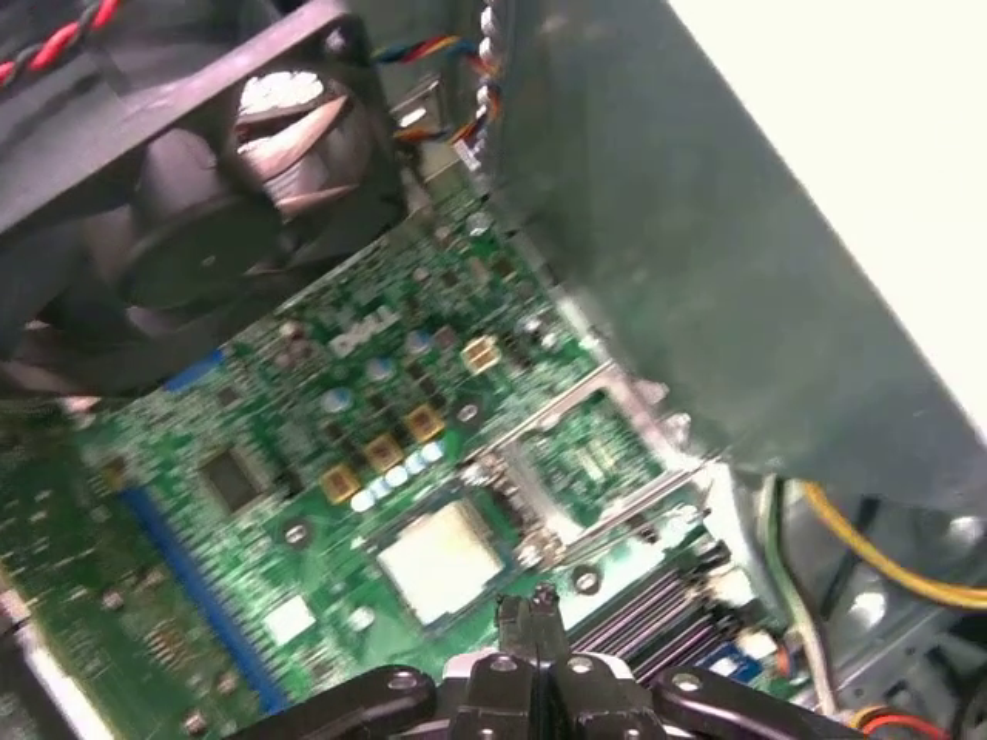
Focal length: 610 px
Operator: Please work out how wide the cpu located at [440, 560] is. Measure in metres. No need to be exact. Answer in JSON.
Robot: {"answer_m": 0.04}
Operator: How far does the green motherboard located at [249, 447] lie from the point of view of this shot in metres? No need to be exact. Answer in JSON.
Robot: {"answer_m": 0.22}
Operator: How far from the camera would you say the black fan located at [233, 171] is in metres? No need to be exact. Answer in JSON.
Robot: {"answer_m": 0.12}
